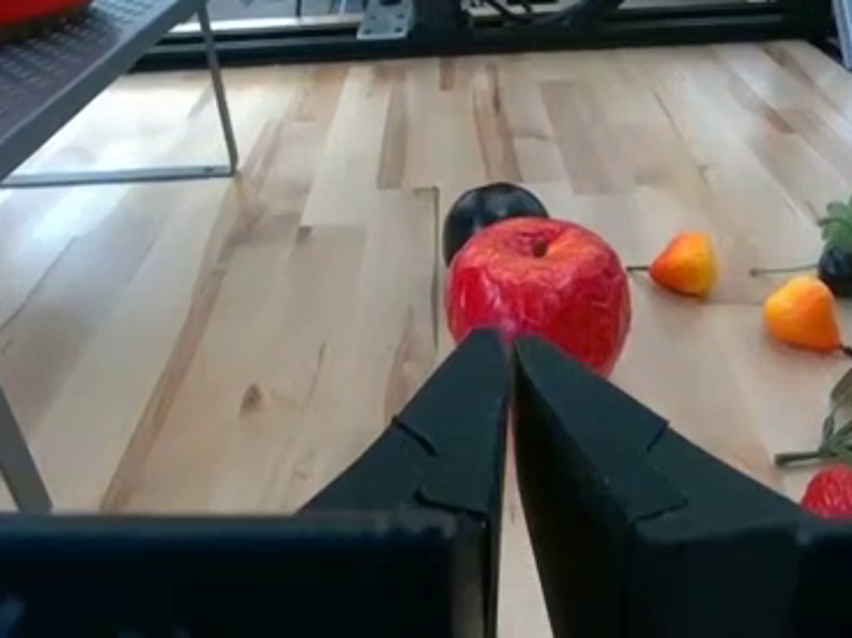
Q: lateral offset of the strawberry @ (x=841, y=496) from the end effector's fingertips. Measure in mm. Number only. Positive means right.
+128
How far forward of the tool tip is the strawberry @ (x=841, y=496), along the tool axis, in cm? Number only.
11.1
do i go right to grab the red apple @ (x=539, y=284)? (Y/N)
Y
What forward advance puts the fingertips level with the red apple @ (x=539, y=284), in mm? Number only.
174
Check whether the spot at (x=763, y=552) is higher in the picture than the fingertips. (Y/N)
N
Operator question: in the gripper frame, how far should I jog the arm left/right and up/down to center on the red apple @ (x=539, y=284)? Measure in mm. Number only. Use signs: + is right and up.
[+30, -65]
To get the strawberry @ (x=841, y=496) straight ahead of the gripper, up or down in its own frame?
down
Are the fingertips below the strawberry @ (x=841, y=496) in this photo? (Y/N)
N
